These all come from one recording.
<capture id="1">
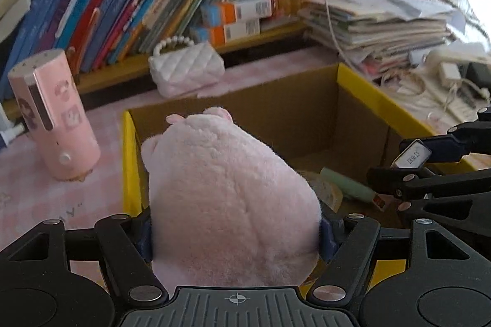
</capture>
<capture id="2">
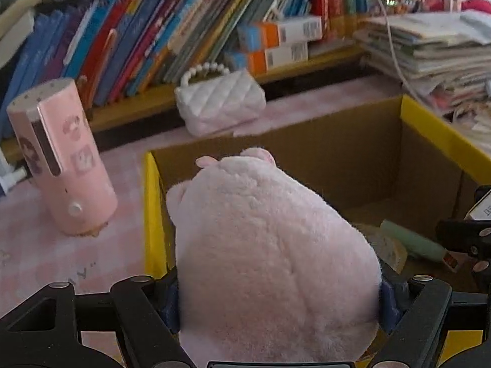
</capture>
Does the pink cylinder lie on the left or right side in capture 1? left
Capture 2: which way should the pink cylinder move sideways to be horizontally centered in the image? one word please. right
